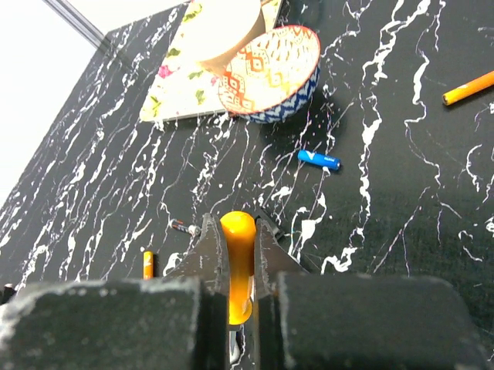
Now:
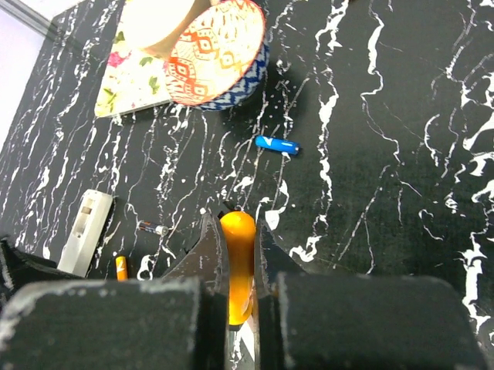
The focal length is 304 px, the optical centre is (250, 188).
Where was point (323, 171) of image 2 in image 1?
[363, 187]
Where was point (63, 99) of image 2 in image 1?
[108, 102]
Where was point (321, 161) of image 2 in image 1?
[361, 178]
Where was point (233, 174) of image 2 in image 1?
[271, 183]
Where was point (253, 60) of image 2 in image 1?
[307, 79]
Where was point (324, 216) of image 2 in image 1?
[361, 230]
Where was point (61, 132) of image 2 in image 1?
[101, 132]
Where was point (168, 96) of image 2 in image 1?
[216, 106]
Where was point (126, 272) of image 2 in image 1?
[152, 267]
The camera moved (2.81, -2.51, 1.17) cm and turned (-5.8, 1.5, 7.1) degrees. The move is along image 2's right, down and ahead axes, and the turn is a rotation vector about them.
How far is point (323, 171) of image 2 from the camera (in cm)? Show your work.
Same point in image 1: (363, 187)
Lens distortion: small
Without the rotation = (363, 187) rotated by (5.8, -1.5, -7.1) degrees = (352, 143)
Disparity in x = 352 − 323 = 29 px
Pixels from centre = 352 − 250 = 102 px
Depth = (focal length × move right − pixels from centre × move ahead) / disparity = (304 × 2.81 − 102 × 1.17) / 29 = (854.24 − 119.34) / 29 = 734.9 / 29 = 25.3 cm
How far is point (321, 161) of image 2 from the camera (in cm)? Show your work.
Same point in image 1: (361, 178)
Lens distortion: small
Without the rotation = (361, 178) rotated by (5.8, -1.5, -7.1) degrees = (349, 134)
Disparity in x = 349 − 321 = 28 px
Pixels from centre = 349 − 250 = 99 px
Depth = (focal length × move right − pixels from centre × move ahead) / disparity = (304 × 2.81 − 99 × 1.17) / 28 = (854.24 − 115.83) / 28 = 738.41 / 28 = 26.4 cm
